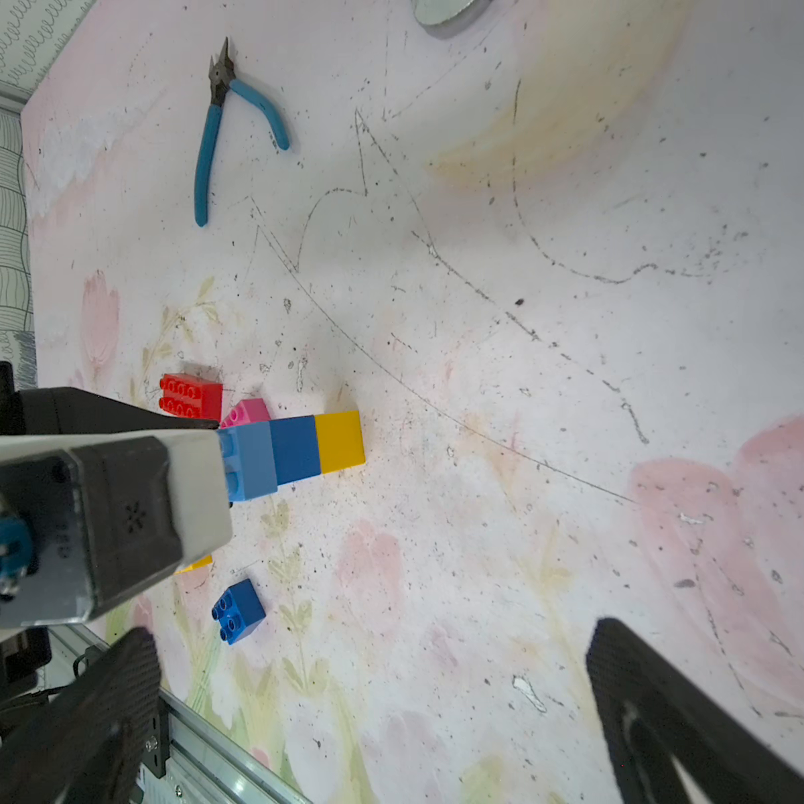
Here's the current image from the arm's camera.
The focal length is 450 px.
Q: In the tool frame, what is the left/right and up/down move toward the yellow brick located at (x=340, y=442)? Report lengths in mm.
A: left 18 millimeters, then down 55 millimeters
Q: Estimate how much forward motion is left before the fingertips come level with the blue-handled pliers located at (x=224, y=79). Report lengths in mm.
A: 343 millimeters
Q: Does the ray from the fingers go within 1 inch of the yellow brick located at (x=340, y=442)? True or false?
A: false
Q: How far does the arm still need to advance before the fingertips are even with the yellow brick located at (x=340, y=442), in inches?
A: 6.5 inches
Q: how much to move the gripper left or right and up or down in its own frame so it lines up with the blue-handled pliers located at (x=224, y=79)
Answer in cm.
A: left 11.3 centimeters, then up 13.4 centimeters
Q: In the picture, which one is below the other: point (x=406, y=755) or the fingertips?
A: point (x=406, y=755)
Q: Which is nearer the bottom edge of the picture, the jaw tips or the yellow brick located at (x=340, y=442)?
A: the jaw tips
